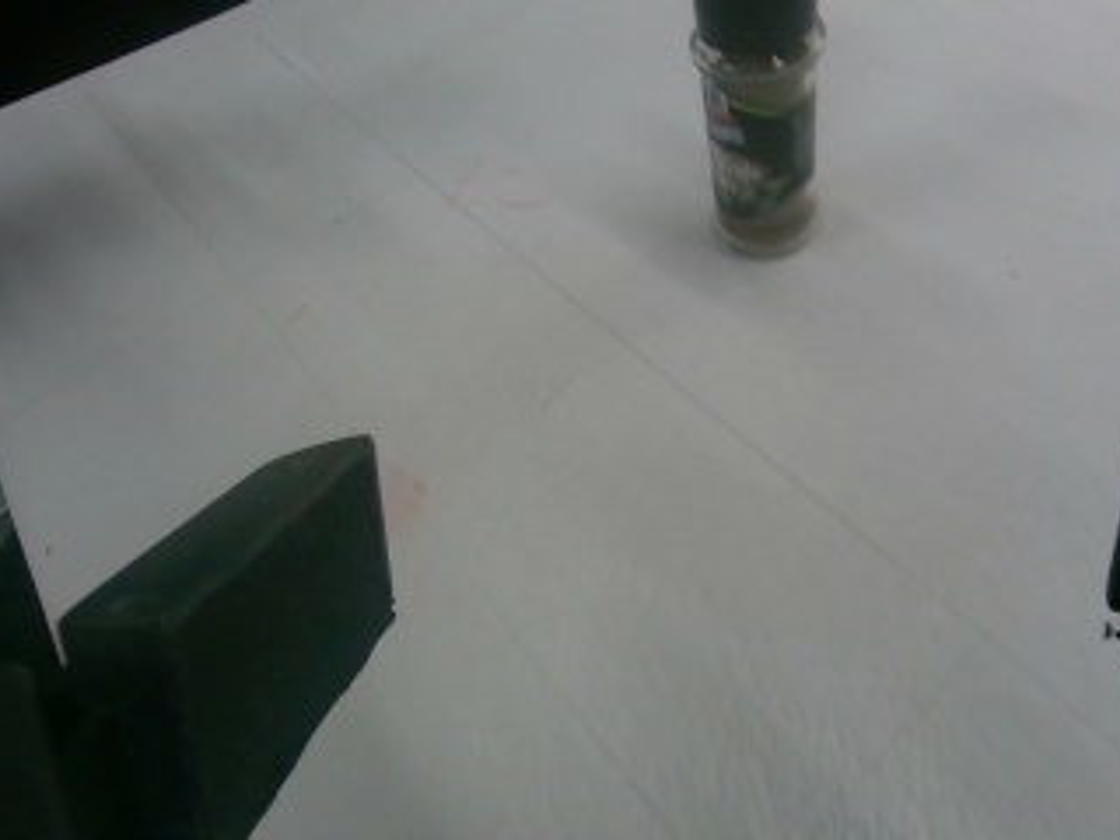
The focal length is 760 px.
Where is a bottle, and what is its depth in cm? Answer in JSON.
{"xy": [757, 36], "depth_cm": 22.1}
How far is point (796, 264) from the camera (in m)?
0.290
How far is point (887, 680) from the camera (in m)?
0.199
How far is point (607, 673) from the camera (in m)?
0.210
